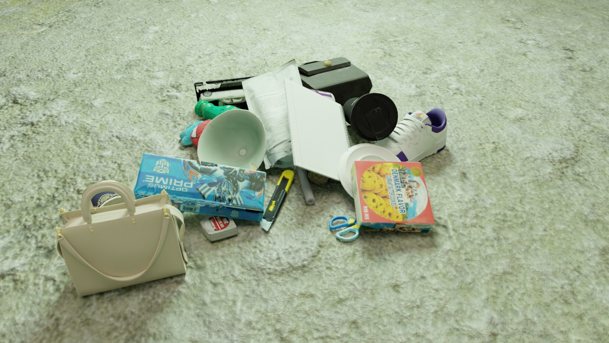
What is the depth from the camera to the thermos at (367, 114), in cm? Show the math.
Opposite edges: (344, 116), (398, 116)
Actual size across the line of sight ~ 12.8 cm
Size in pixels = 398 - 344 = 54 px
Focal length ~ 440 px
Distance from the camera = focal length * actual size / size in pixels = 440 * 12.8 / 54 = 104.3 cm
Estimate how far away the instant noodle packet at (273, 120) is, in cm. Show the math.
Opposite edges: (268, 72), (292, 166)
Actual size across the line of sight ~ 23.0 cm
Size in pixels = sqrt((292 - 268)**2 + (166 - 72)**2) = 97 px
Distance from the camera = focal length * actual size / size in pixels = 440 * 23.0 / 97 = 104.3 cm
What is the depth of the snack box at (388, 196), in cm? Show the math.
Opposite edges: (353, 197), (429, 197)
Actual size across the line of sight ~ 15.0 cm
Size in pixels = 429 - 353 = 76 px
Distance from the camera = focal length * actual size / size in pixels = 440 * 15.0 / 76 = 86.8 cm
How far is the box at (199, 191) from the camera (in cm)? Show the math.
Opposite edges: (136, 178), (264, 196)
Actual size across the line of sight ~ 24.8 cm
Size in pixels = sqrt((264 - 136)**2 + (196 - 178)**2) = 129 px
Distance from the camera = focal length * actual size / size in pixels = 440 * 24.8 / 129 = 84.6 cm
